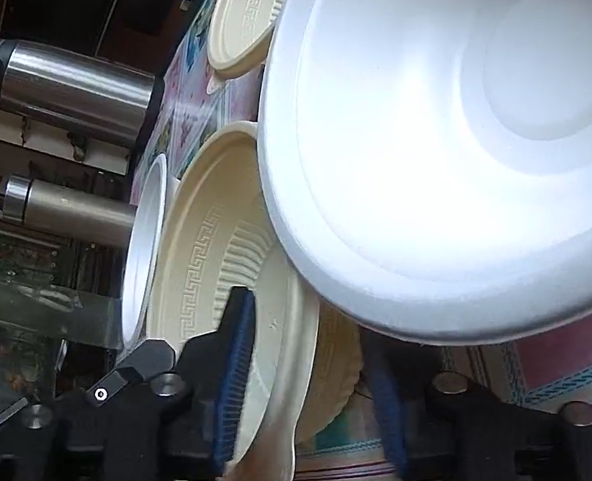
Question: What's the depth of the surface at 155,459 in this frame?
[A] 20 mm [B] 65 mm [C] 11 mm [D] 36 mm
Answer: B

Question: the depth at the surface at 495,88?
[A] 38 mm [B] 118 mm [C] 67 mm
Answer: B

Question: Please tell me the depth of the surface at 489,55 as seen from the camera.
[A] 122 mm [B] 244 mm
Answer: A

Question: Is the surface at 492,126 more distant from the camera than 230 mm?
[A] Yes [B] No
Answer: B

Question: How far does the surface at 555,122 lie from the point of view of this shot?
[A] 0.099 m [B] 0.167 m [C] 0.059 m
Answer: A

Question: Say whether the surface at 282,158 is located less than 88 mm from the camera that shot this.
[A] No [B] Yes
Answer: A

